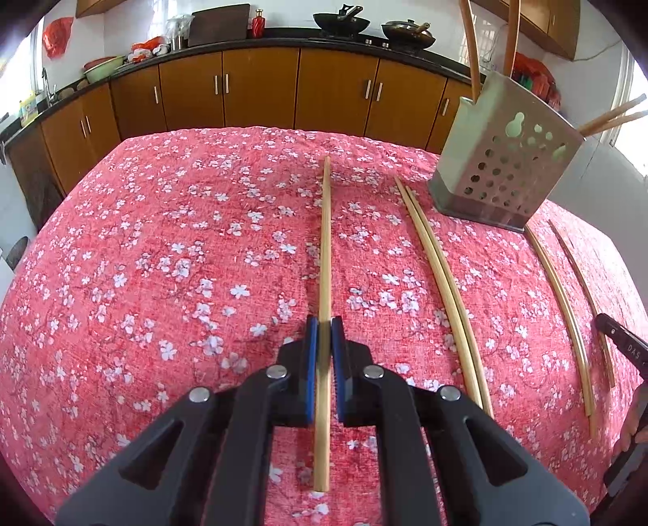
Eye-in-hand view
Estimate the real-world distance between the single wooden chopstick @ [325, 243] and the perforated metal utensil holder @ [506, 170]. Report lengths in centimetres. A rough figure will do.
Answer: 17 cm
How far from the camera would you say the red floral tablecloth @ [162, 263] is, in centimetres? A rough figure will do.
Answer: 14 cm
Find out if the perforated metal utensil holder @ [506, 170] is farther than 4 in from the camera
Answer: yes
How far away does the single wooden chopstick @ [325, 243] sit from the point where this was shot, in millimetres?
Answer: 158 mm
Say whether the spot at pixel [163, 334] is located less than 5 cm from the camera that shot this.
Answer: no
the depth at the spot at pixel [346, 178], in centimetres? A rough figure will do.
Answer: 22 cm
